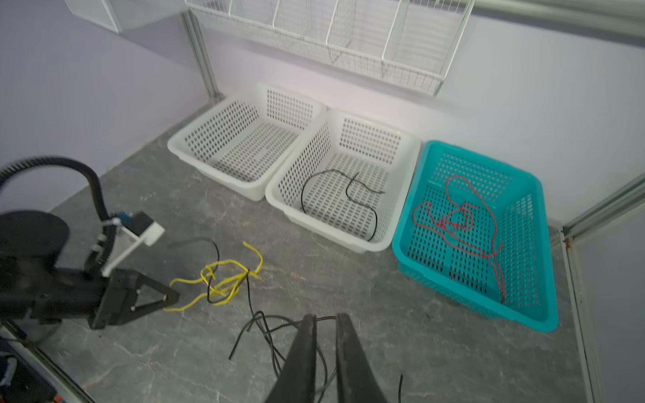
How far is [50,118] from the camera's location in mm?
531

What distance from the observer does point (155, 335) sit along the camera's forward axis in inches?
16.19

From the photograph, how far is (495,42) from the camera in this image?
0.437 m

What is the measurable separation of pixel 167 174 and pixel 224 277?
0.337m

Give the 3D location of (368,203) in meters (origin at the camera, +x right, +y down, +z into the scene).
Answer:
(0.117, 0.004, 0.586)

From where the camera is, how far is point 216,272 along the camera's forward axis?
477 mm

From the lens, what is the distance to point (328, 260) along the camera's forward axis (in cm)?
50.2

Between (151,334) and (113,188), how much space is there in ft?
1.250

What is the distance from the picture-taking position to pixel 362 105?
0.651 meters

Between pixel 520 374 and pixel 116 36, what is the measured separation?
3.622 ft

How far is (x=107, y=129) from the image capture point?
2.082 ft

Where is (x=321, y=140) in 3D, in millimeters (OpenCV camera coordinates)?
(0, -157, 629)

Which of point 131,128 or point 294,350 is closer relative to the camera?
point 294,350

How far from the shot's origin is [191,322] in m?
0.425

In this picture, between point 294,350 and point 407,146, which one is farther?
point 407,146

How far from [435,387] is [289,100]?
0.712 meters

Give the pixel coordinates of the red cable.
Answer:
(453, 221)

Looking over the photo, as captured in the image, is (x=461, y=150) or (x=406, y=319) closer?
(x=406, y=319)
